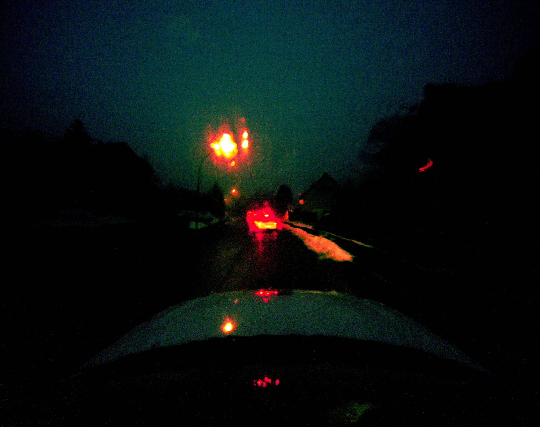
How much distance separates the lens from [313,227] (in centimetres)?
1814

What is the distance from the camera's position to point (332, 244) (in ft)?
24.4

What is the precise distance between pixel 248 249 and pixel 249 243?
5.16 feet

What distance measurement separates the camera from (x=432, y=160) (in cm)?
1196

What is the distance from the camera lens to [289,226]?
63.6ft

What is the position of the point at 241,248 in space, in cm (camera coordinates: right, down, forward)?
(-142, 157, 896)

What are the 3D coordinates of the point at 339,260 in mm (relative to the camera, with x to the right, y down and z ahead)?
(2119, 1531, 6500)

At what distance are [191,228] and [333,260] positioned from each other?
1460 centimetres

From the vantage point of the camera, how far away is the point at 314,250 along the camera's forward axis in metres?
8.02

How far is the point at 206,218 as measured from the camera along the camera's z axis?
94.9 ft

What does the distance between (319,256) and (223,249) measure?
13.1 feet

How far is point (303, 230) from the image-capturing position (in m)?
14.0

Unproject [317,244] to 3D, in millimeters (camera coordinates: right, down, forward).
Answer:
(1860, 1339, 8543)

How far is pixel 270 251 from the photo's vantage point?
8031mm

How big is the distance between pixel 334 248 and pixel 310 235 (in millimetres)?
4291

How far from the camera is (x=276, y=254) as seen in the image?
24.1 ft

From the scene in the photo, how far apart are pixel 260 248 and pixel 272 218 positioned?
25.0 feet
